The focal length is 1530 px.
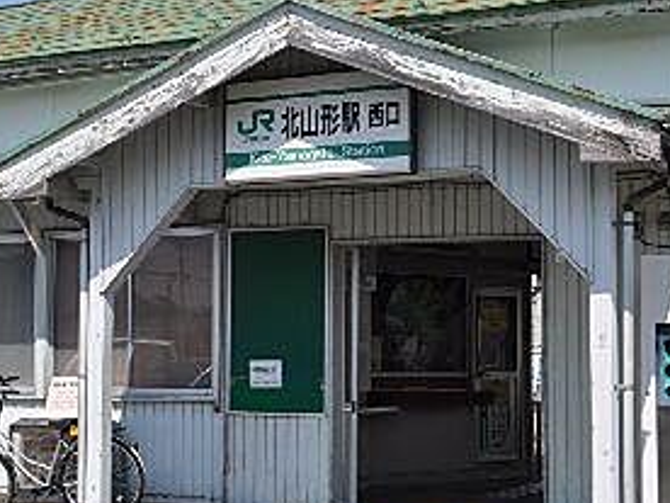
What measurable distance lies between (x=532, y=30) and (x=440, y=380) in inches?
218

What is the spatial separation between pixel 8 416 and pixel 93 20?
4.10 m

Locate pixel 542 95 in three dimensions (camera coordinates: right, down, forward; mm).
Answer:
(1335, -1000, 9863)

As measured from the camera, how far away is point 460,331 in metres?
17.2

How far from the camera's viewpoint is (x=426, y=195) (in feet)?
42.9

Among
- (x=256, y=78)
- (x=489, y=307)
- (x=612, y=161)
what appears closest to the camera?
(x=612, y=161)

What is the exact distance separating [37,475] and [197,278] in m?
2.27

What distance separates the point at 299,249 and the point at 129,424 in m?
2.30

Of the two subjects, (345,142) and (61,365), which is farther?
(61,365)

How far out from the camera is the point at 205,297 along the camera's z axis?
13.9m

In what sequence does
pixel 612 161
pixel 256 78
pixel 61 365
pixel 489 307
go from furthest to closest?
pixel 489 307 > pixel 61 365 > pixel 256 78 > pixel 612 161

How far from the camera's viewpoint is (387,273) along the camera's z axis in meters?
16.3

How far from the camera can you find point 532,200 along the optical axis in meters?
10.3

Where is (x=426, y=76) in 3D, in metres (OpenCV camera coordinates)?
(0.61, -1.17, 10.26)

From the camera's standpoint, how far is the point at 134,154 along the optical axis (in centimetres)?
1200

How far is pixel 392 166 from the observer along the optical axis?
1077 cm

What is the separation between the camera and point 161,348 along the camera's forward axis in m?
14.1

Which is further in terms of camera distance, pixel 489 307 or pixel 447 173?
pixel 489 307

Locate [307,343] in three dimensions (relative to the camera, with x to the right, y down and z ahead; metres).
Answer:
(-0.25, 0.81, 13.42)

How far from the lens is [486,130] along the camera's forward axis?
10.5 meters

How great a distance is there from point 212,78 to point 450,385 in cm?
704

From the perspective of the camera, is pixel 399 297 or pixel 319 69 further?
pixel 399 297

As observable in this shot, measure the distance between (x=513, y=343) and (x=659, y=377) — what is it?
7168 mm
